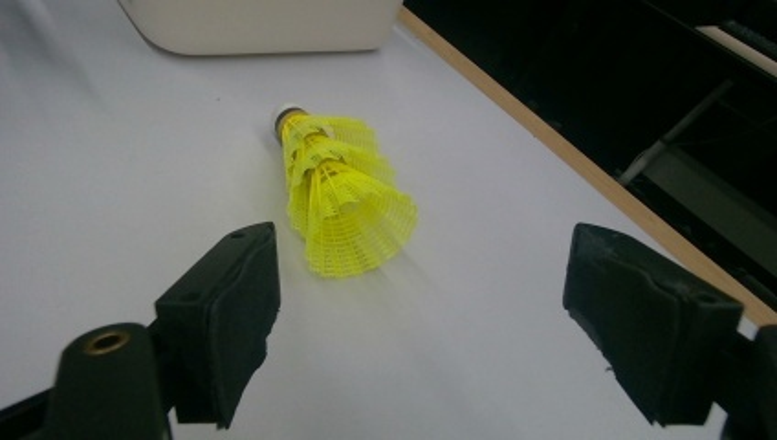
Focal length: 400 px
1. Looking at this photo, what's the depth of the shuttlecock at x=339, y=195? Round it.
8 in.
2. Looking at this picture, how long is the shuttlecock at x=339, y=195? Round it.
4 in.
3. Measured side to side, is the shuttlecock at x=339, y=195 larger than 5 in?
No.
